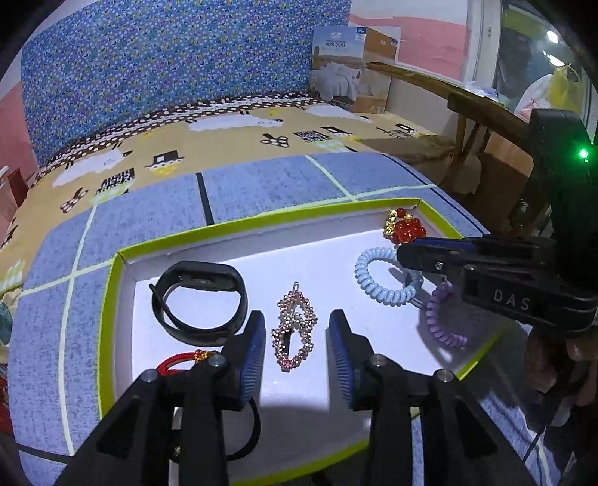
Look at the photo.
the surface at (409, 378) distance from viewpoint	0.069 meters
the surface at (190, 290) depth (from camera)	0.151 meters
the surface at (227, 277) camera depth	0.144 meters
